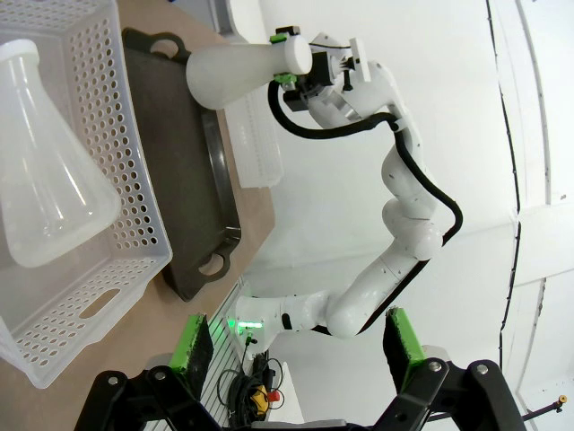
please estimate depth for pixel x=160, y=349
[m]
0.38 m
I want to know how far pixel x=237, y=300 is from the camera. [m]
1.06 m
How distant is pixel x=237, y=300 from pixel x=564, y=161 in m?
1.95 m
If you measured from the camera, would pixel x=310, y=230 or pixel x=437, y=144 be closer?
pixel x=437, y=144
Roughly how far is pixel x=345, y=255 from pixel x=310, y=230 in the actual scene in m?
0.26 m
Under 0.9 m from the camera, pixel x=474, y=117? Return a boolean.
false
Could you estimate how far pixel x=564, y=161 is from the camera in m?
1.41 m
